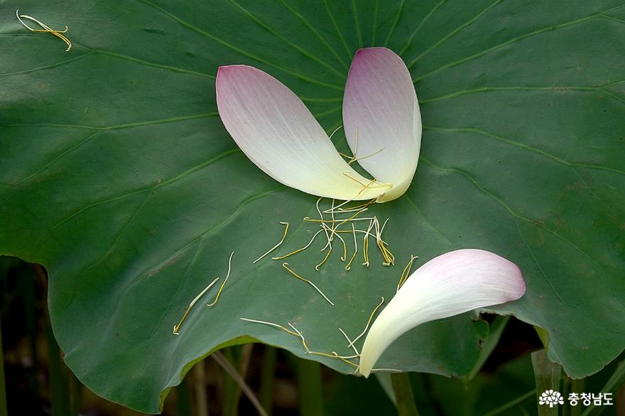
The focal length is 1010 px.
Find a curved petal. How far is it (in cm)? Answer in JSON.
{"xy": [285, 136], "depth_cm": 52.0}
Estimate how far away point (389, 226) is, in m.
0.50
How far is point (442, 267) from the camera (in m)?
0.46
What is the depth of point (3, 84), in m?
0.51
